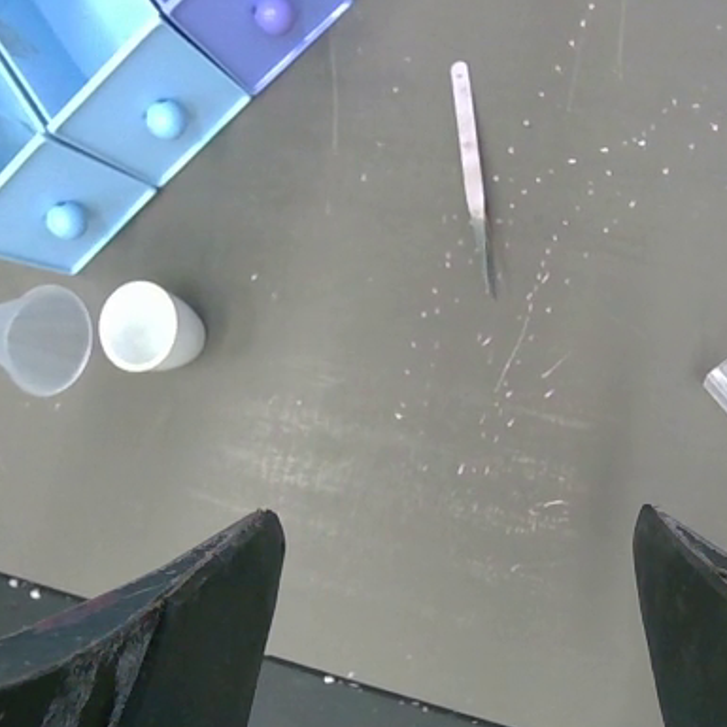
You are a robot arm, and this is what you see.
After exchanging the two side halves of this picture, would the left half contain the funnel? No
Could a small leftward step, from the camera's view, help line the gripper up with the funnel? Yes
